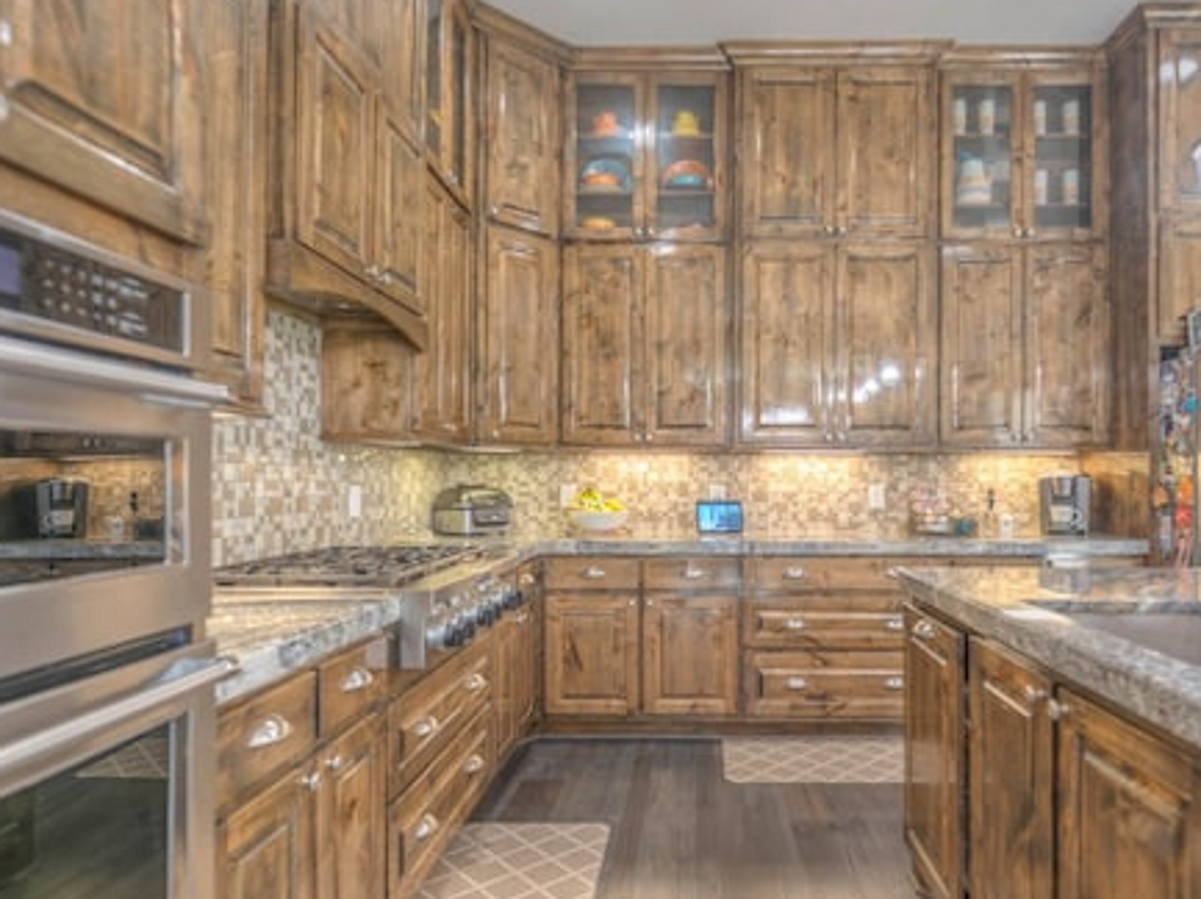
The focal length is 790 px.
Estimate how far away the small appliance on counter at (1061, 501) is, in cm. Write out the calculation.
Endpoints: (1065, 473), (1065, 536)
True size ≈ 32.8 cm
Size in pixels = 536 - 473 = 63 px
Depth = focal length × true size / size in pixels = 790 × 32.8 / 63 = 411.3 cm
